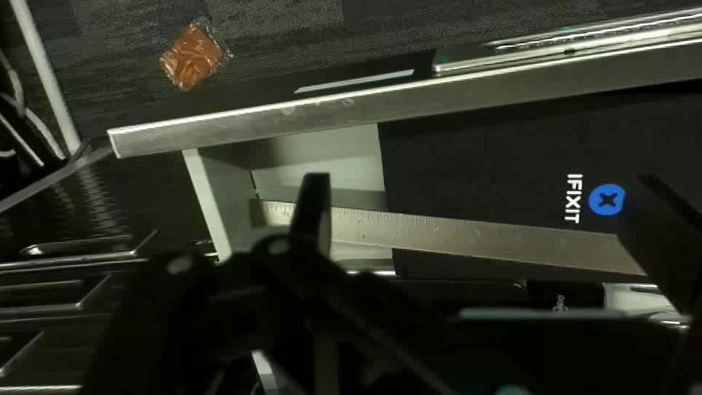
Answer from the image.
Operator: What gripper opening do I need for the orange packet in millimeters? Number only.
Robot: 105
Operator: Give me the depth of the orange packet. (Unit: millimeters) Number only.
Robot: 1141
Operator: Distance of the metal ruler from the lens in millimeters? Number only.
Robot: 335
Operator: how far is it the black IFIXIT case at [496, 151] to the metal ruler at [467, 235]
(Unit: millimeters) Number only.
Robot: 58
